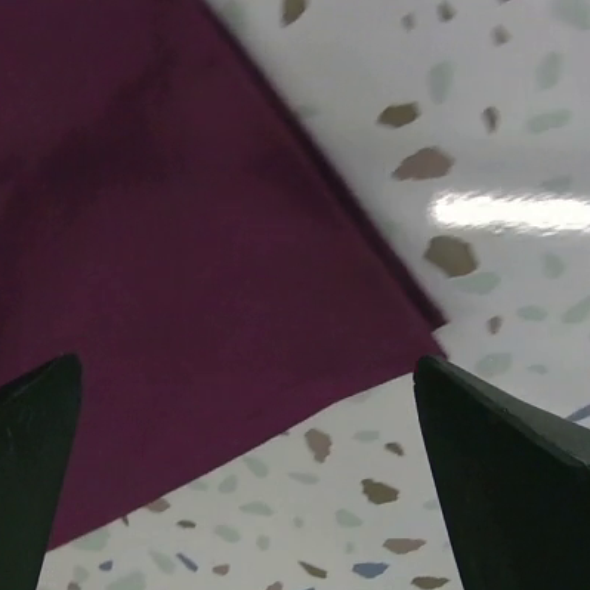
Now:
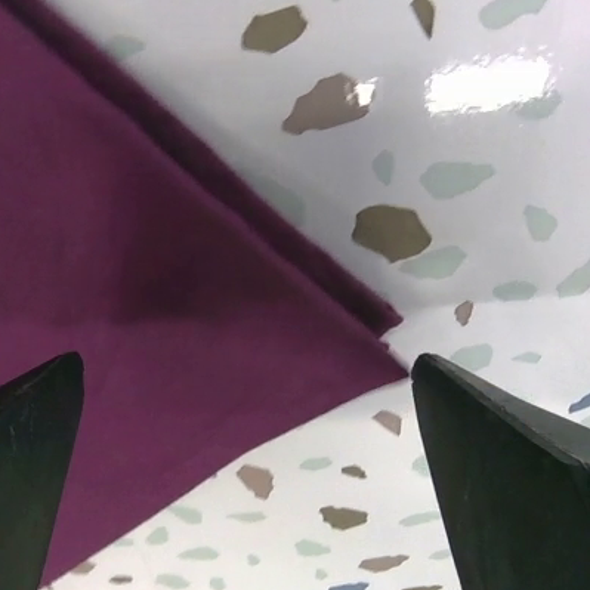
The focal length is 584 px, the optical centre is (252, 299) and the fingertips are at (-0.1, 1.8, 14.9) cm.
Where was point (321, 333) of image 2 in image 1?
[391, 322]
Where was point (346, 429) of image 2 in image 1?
[396, 406]
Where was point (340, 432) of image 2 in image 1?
[391, 408]
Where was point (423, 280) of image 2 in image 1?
[468, 294]
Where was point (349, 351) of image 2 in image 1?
[409, 335]
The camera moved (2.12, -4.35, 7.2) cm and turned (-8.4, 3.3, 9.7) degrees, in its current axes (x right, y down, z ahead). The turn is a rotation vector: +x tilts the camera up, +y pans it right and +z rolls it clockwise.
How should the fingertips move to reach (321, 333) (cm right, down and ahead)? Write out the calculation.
Same point in image 1: (391, 322)
Lens distortion: small
Without the rotation = (391, 322) rotated by (8.4, -3.3, -9.7) degrees = (352, 216)
Disparity in y = 216 - 333 = -117 px
Pixels from centre = 216 - 299 = -83 px
Depth = (focal length × move down - pixels from centre × move ahead) / disparity = (584 × (-4.35) - (-83) × 7.2) / (-117) = (-2540.4 - (-597.6)) / (-117) = -1942.8 / (-117) = 16.6 cm
Right of the camera = (x - centre x) × depth / focal length = (321 - 252) × 16.6 / 584 = 2.0 cm
Down from the camera = (y - centre y) × depth / focal length = (333 - 299) × 16.6 / 584 = 1.0 cm
From the fingertips = (right, down, depth) - fingertips = (2.0, 1.0, 16.6) - (-0.1, 1.8, 14.9) = (2.1, -0.8, 1.7) cm
Is that point where the fingertips would close? no
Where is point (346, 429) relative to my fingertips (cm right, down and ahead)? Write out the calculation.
Same point in image 1: (396, 406)
Lens distortion: small
Without the rotation = (396, 406) rotated by (8.4, -3.3, -9.7) degrees = (368, 297)
Disparity in y = 297 - 429 = -132 px
Pixels from centre = 297 - 299 = -2 px
Depth = (focal length × move down - pixels from centre × move ahead) / disparity = (584 × (-4.35) - (-2) × 7.2) / (-132) = (-2540.4 - (-14.4)) / (-132) = -2526 / (-132) = 19.1 cm
Right of the camera = (x - centre x) × depth / focal length = (346 - 252) × 19.1 / 584 = 3.1 cm
Down from the camera = (y - centre y) × depth / focal length = (429 - 299) × 19.1 / 584 = 4.3 cm
From the fingertips = (right, down, depth) - fingertips = (3.1, 4.3, 19.1) - (-0.1, 1.8, 14.9) = (3.2, 2.5, 4.2) cm
Is that point where the fingertips would close? no
